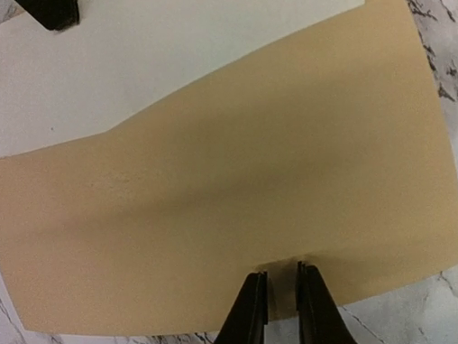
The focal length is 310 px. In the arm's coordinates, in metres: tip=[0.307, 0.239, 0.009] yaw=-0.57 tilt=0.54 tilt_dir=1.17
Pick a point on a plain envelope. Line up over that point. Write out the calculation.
Plain envelope: at (306, 152)
Going straight down, the gripper lands at: (278, 284)
Offset right in the image ≈ 0.010 m
Offset up in the image ≈ 0.044 m
Image right, in the arm's axes = (cos(yaw), sin(yaw)) = (cos(-0.57), sin(-0.57)) = (0.842, -0.540)
Image up, in the arm's axes = (-sin(yaw), cos(yaw)) = (0.540, 0.842)
Move = offset right × image right + offset up × image up = 0.010 × (0.842, -0.540) + 0.044 × (0.540, 0.842) = (0.032, 0.032) m
Goal = tip + move = (0.307, 0.239) + (0.032, 0.032) = (0.339, 0.271) m
Distance to move = √(0.032² + 0.032²) = 0.045 m
Lined up before moving (within 0.02 m)? 0.045 ≥ 0.02, so no
